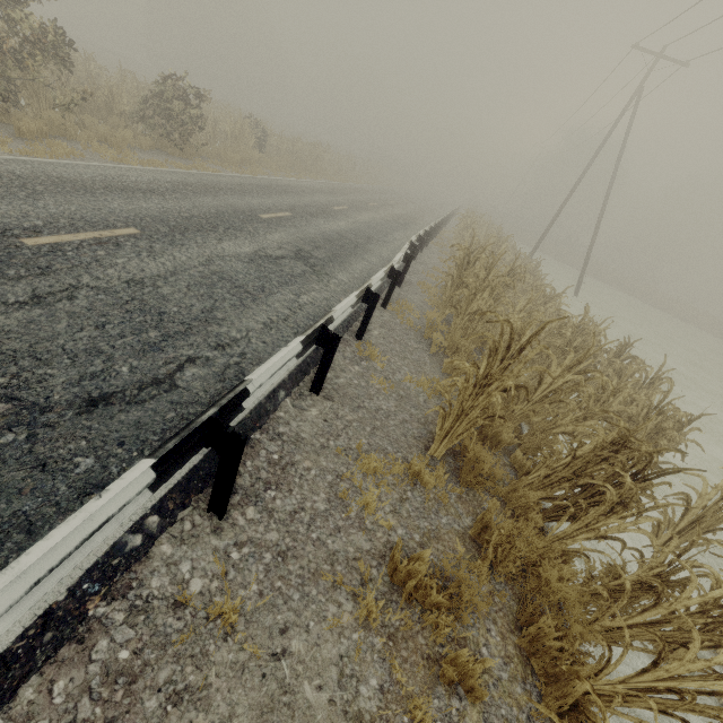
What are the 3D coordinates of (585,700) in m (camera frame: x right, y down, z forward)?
(1.65, 2.49, 2.66)

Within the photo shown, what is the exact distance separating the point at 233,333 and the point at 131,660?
3.41 m

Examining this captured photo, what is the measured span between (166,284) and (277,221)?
218 inches

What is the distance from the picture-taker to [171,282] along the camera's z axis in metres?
5.12

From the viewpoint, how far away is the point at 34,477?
2455mm

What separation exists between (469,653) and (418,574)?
57 cm

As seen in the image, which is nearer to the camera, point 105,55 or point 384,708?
point 384,708

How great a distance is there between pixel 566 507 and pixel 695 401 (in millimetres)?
14686

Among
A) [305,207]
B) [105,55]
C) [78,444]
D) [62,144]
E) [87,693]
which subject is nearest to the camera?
[87,693]

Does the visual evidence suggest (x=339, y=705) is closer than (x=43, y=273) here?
Yes

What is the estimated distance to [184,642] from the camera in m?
2.19

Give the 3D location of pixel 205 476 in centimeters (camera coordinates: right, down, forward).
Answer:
(-132, 97, 305)

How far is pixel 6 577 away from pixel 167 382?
2388 mm

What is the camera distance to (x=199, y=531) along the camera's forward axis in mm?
2721

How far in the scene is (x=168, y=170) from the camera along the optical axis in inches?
422

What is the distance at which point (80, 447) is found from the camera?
108 inches

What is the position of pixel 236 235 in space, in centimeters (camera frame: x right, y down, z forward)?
(-267, -270, 774)

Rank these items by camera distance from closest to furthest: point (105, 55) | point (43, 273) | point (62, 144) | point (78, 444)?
point (78, 444), point (43, 273), point (62, 144), point (105, 55)

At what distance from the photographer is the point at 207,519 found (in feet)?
9.26

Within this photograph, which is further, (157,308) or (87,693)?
(157,308)
